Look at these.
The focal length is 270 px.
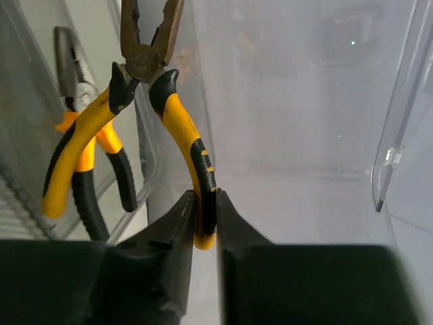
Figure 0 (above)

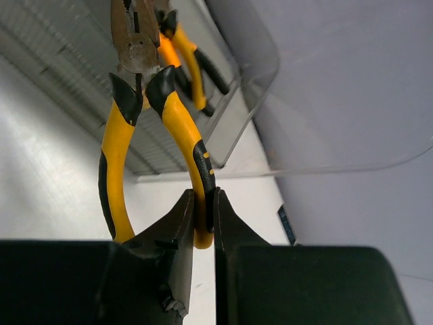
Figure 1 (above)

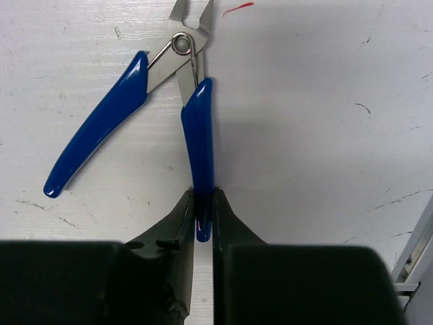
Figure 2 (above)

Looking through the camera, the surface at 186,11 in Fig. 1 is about 303 mm away.
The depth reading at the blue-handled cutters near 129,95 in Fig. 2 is 111 mm.
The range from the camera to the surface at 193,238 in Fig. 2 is 113 mm.
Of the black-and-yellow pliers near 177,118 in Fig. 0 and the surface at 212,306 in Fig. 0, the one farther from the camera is the surface at 212,306 in Fig. 0.
